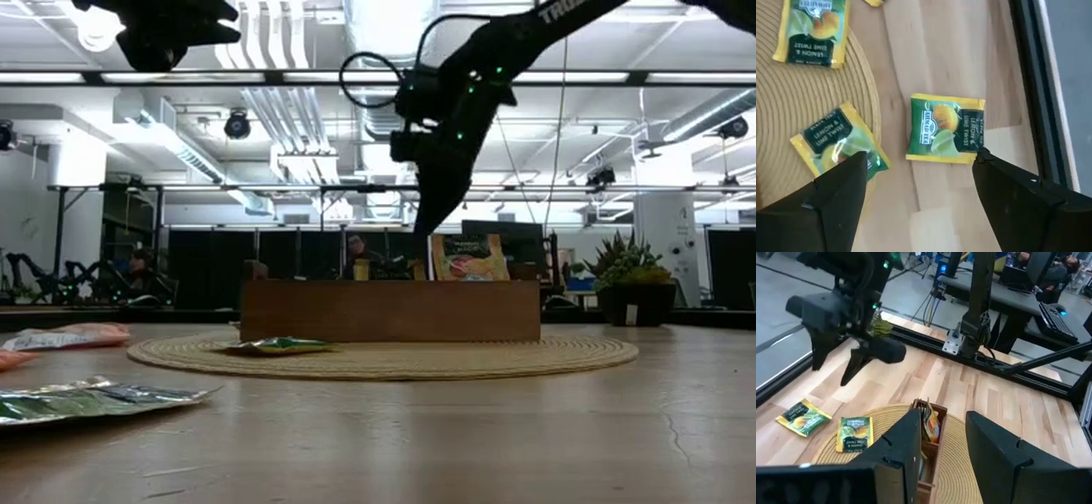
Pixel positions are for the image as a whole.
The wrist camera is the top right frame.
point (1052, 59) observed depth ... 9.3 inches.
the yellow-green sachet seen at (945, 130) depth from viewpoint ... 8.9 inches.
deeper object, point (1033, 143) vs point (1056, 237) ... Point (1033, 143).
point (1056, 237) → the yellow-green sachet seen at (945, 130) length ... 6.6 inches.
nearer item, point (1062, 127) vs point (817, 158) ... Point (817, 158).
